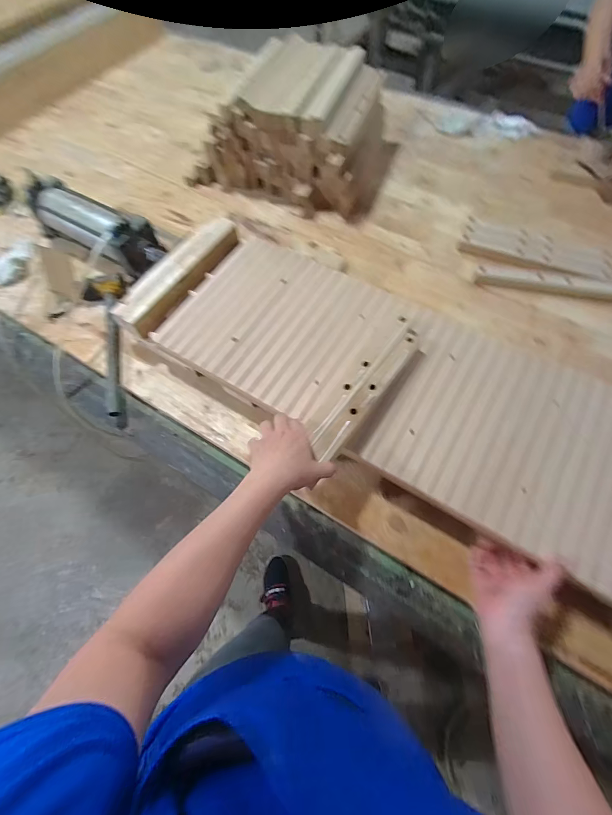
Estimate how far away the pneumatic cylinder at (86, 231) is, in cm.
79.9
